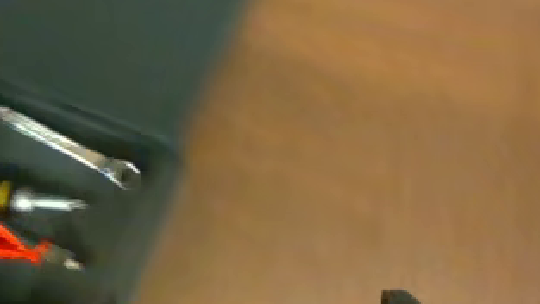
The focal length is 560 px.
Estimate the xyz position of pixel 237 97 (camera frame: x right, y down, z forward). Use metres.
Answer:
(-0.026, -0.042, 0.430)

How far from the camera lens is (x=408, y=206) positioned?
1.399 ft

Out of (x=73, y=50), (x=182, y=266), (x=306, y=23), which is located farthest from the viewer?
(x=306, y=23)

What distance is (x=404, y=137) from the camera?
1.420ft

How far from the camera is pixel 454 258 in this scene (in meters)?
0.42

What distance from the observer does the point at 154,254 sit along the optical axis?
0.41 meters

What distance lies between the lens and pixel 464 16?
448 millimetres

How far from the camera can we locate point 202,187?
42.0 centimetres

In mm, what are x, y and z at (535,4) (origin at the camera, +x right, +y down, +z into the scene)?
(215, -120, 453)

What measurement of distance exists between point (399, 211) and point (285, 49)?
0.15m

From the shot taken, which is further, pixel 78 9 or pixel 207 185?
pixel 207 185

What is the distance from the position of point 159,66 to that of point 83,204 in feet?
0.40

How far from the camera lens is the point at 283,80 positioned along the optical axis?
0.43 meters

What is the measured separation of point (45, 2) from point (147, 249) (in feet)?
0.62

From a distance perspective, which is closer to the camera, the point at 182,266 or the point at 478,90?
the point at 182,266

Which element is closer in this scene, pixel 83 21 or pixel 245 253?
pixel 83 21

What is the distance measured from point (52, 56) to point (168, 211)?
13.9 cm

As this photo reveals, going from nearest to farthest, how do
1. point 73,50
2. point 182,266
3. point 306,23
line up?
1. point 73,50
2. point 182,266
3. point 306,23

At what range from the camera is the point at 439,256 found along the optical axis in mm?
423

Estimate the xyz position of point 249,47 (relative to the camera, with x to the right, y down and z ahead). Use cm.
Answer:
(-1.6, -8.2, 43.6)

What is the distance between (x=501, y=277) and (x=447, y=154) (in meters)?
0.10

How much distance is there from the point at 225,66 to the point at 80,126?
0.12 m

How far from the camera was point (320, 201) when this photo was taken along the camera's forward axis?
1.388 ft
